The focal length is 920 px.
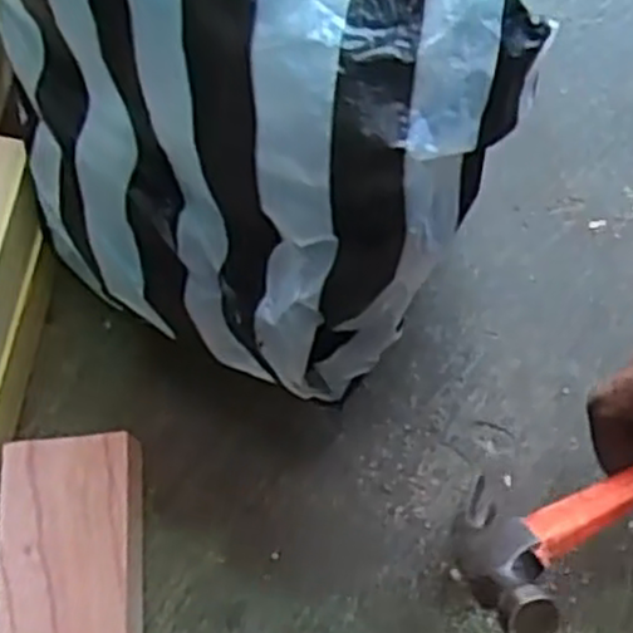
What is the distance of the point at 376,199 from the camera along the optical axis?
339mm

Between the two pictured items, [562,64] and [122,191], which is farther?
[562,64]

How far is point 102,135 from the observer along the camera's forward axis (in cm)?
41.0

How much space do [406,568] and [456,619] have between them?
0.114 feet

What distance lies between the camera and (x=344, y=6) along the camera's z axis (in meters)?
0.339

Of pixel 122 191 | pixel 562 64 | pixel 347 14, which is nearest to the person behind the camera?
pixel 347 14

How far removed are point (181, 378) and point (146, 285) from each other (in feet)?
0.245

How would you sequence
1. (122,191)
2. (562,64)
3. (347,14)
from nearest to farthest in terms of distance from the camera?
1. (347,14)
2. (122,191)
3. (562,64)

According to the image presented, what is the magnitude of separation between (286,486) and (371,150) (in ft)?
0.617

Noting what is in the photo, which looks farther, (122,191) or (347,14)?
(122,191)

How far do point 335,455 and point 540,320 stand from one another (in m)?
0.128

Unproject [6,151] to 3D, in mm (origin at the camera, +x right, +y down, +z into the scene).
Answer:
(-141, -74, 457)

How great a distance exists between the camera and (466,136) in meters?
0.335

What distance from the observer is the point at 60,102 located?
417 millimetres

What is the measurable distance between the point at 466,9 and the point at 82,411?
0.874ft

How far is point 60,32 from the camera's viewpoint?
0.400 metres

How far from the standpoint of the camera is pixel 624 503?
360mm

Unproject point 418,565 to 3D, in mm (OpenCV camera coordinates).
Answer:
(50, 121, 433)

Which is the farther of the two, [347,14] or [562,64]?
[562,64]

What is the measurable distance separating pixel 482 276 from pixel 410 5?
0.591 feet

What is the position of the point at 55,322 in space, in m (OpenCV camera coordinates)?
(-0.130, 0.005, 0.488)

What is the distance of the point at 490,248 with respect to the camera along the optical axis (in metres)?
0.486

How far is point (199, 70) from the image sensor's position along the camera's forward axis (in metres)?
0.360
